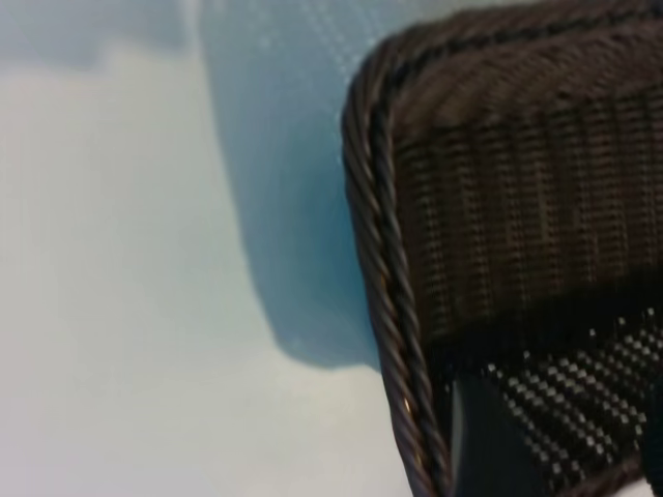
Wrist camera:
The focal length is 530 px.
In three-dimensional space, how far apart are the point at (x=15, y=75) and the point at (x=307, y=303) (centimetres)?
12.3
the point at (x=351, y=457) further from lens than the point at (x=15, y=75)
Yes
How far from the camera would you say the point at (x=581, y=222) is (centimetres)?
24.7
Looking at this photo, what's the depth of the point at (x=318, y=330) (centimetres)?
21.2
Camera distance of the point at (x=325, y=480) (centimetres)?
22.9
